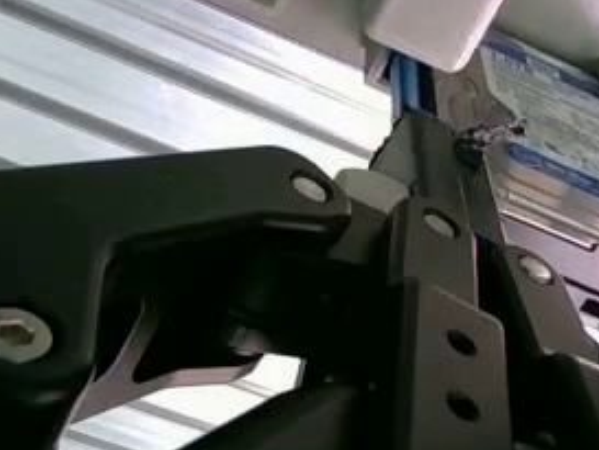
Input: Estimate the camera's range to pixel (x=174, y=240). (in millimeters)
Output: 96 mm.
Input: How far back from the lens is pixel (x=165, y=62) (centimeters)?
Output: 38.1 cm.
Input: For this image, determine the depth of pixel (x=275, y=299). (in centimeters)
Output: 11.1 cm.
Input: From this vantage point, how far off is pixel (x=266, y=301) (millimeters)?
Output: 111 mm.
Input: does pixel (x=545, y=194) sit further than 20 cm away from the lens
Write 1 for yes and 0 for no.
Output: 1
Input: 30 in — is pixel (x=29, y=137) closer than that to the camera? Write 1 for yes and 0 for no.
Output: 1
